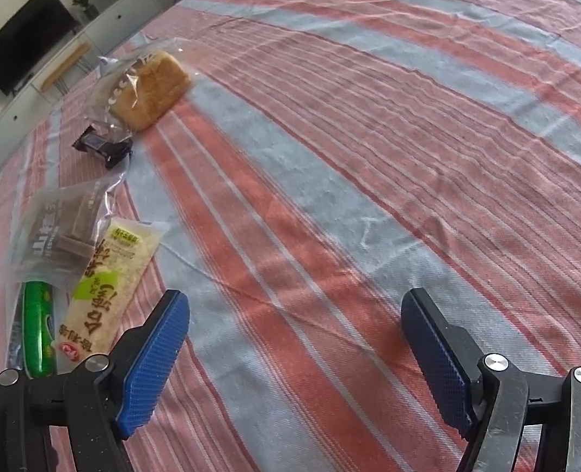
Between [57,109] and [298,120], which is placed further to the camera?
[57,109]

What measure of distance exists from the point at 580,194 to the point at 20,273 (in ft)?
1.191

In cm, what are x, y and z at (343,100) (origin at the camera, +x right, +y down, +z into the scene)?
(3.3, -8.3, 19.5)

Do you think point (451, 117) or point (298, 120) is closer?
point (451, 117)

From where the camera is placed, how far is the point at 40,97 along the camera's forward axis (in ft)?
6.525

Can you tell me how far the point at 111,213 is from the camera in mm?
231

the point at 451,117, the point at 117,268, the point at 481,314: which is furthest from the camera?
the point at 117,268

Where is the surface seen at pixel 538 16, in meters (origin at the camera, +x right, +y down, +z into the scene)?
(0.199, -0.168, 0.168)

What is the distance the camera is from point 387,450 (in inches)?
3.99

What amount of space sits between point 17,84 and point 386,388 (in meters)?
3.192

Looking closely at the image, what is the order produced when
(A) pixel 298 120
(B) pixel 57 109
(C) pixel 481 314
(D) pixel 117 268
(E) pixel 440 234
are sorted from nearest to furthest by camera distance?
1. (C) pixel 481 314
2. (E) pixel 440 234
3. (D) pixel 117 268
4. (A) pixel 298 120
5. (B) pixel 57 109

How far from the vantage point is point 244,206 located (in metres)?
0.183

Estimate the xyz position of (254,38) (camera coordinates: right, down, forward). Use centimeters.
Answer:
(-3.6, -19.1, 28.7)

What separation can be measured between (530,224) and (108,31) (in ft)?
9.646

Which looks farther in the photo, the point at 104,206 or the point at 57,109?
the point at 57,109

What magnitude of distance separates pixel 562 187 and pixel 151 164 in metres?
0.268

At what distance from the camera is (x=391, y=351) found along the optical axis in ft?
0.392

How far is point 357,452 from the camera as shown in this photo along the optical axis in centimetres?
10.5

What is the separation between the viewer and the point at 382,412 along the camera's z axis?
4.31 inches

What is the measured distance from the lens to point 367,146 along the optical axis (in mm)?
171

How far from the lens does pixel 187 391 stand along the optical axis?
142mm

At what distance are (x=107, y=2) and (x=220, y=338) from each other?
300.4 cm

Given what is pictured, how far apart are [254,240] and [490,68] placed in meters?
0.178
